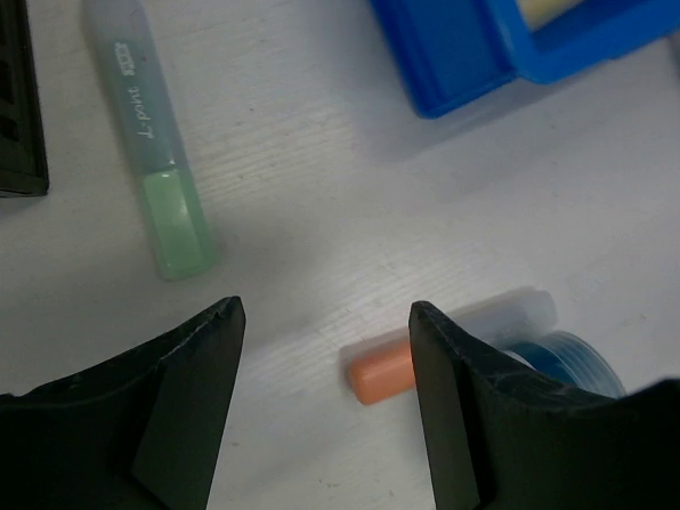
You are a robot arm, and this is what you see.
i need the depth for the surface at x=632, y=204 Approximately 26.7 cm.
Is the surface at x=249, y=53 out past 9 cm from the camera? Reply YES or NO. YES.
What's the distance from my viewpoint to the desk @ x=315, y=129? Approximately 21.6 cm.
